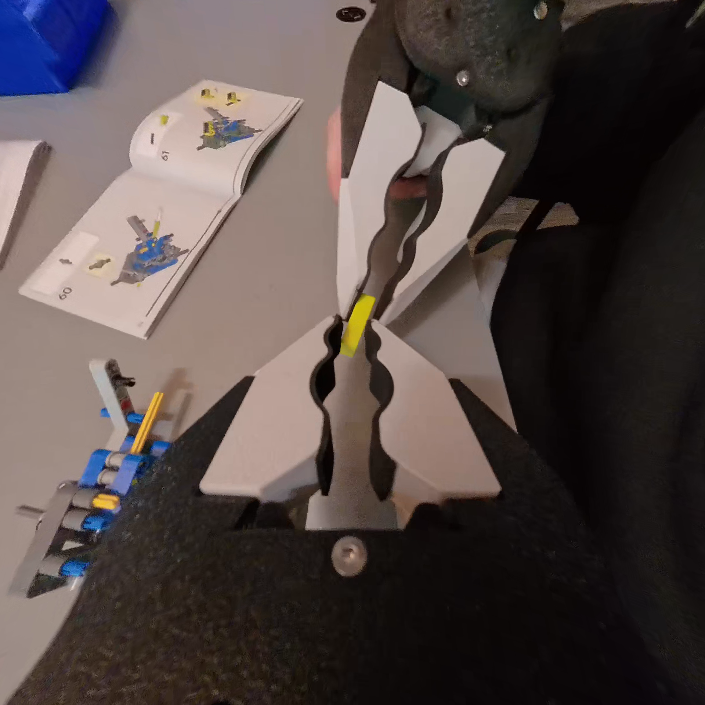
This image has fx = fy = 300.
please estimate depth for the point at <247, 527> about 2.4 inches
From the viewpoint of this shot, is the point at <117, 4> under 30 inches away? yes
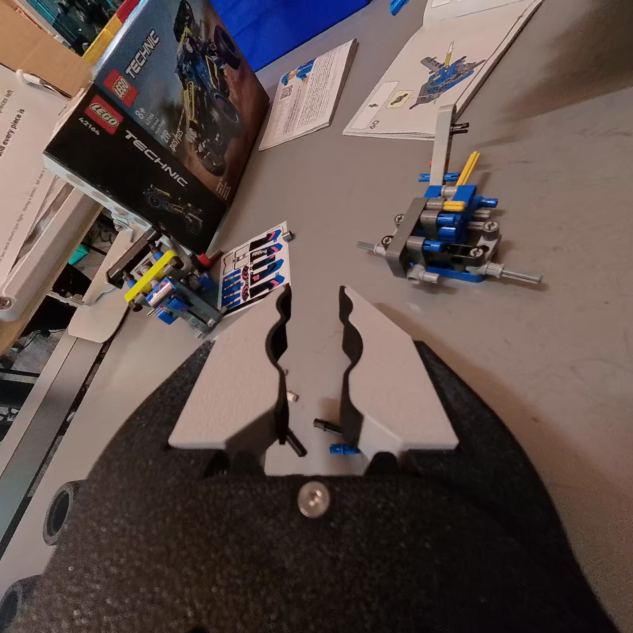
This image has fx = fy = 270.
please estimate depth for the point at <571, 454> about 4.2 inches
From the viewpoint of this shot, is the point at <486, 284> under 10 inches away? yes
